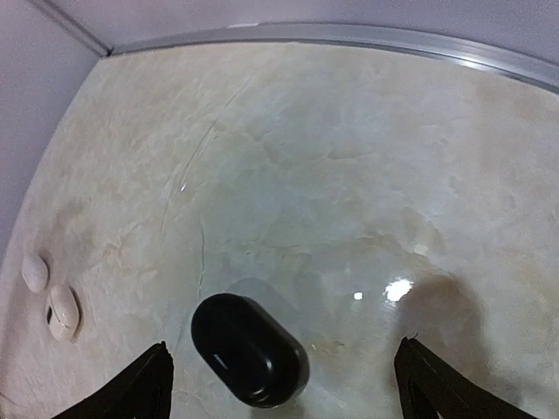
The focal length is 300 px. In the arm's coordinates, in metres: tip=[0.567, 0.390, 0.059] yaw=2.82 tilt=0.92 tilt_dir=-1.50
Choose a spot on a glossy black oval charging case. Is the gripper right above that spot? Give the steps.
Glossy black oval charging case: at (251, 353)
Going straight down, the gripper lands at: (327, 349)
Offset right in the image ≈ -0.028 m
Offset up in the image ≈ 0.000 m
Image right, in the arm's axes = (cos(yaw), sin(yaw)) = (cos(2.82), sin(2.82)) = (-0.949, 0.316)
Image up, in the arm's axes = (-sin(yaw), cos(yaw)) = (-0.316, -0.949)
Move = offset right × image right + offset up × image up = -0.028 × (-0.949, 0.316) + 0.000 × (-0.316, -0.949) = (0.027, -0.009) m
New position = tip + move = (0.567, 0.390) + (0.027, -0.009) = (0.594, 0.381) m
Distance to move = √(0.027² + (-0.009)²) = 0.028 m
Lined up (within 0.02 m)? 0.028 ≥ 0.02, so no
